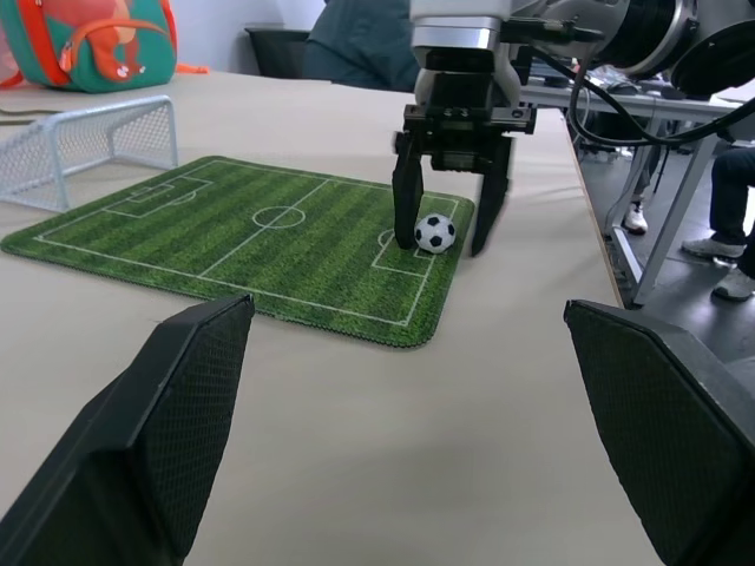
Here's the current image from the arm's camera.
Input: Exceeds 4.6 cm in width: the soccer ball? (Y/N)
Output: N
Input: What's the range from the camera to the soccer ball? [cm] Leave out the unit.
Output: 26.6
